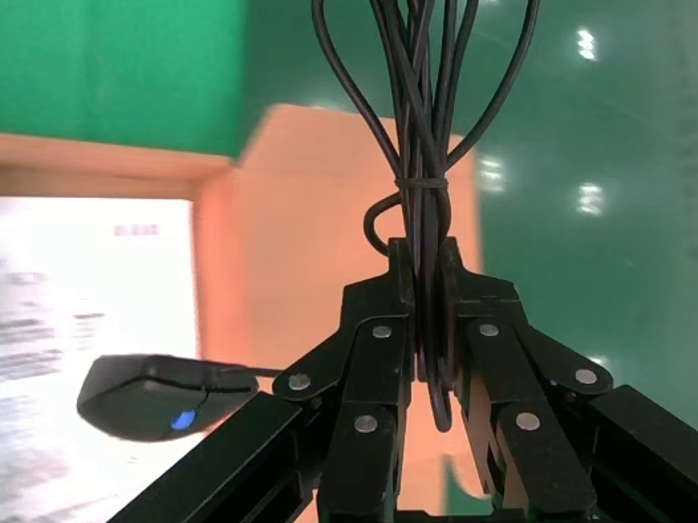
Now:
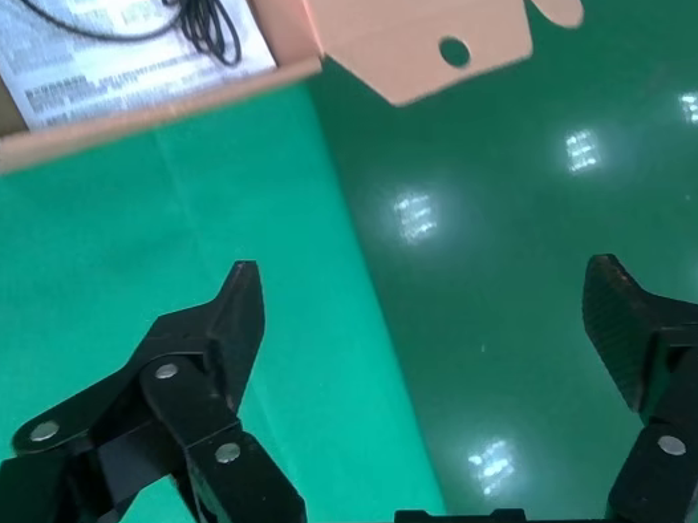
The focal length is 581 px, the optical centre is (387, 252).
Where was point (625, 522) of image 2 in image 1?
on the gripper
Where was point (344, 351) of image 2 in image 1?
out of view
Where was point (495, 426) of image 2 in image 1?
out of view
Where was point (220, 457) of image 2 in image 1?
on the gripper
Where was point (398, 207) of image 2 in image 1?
out of view
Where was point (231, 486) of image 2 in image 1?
on the gripper
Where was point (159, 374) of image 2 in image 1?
on the gripper
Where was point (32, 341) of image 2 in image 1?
out of view
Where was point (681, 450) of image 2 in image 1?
on the gripper
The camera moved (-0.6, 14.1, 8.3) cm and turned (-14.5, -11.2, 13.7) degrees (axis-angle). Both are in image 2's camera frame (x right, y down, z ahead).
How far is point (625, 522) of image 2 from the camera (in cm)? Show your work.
Match in image 1: it moves with the camera, so can't triangulate
Estimated depth ~ 7.3 cm
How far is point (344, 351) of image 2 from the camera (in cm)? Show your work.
Match in image 1: out of view, so can't triangulate
Estimated depth ~ 36.1 cm
